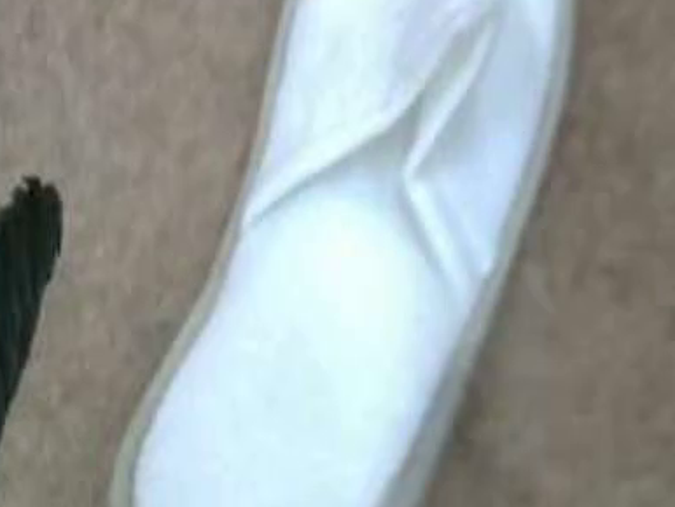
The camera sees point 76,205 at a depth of 302 mm.
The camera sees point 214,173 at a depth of 308 mm.
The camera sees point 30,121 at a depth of 317 mm.
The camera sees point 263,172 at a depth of 288 mm.
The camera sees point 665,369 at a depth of 280 mm.
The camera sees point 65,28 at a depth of 335 mm.
